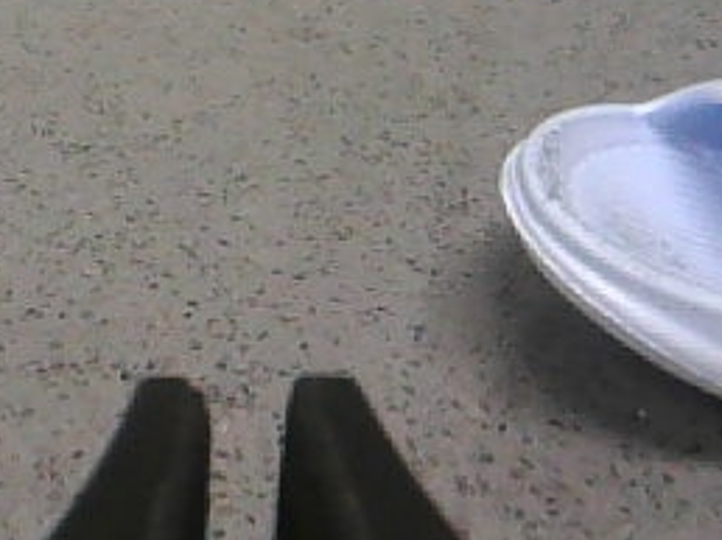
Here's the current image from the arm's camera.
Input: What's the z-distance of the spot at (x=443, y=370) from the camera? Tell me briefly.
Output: Seen from the camera, the spot at (x=443, y=370) lies at a depth of 28.7 centimetres.
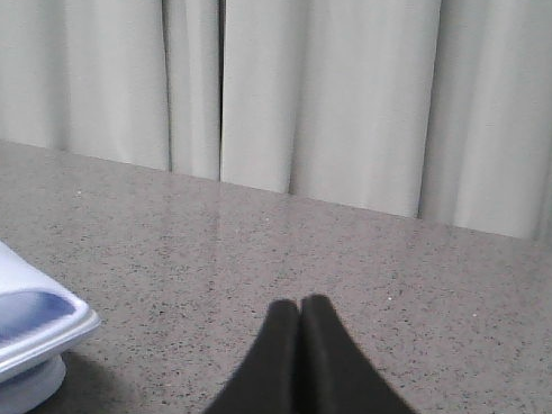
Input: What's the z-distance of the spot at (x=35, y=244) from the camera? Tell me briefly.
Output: Seen from the camera, the spot at (x=35, y=244) lies at a depth of 54.5 centimetres.
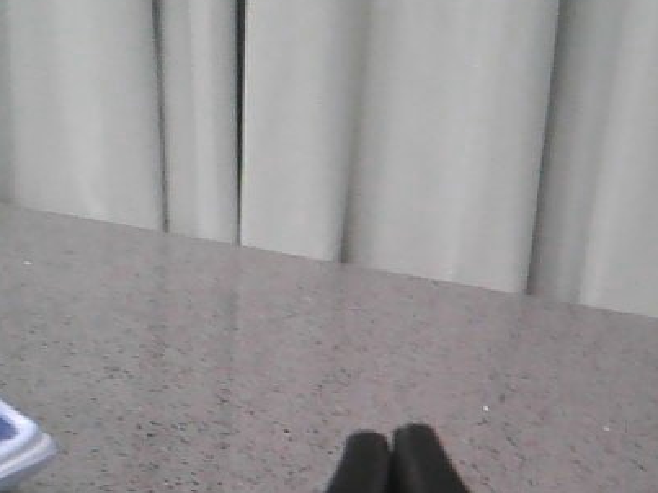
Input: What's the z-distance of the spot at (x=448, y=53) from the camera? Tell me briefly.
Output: Seen from the camera, the spot at (x=448, y=53) lies at a depth of 65.9 centimetres.
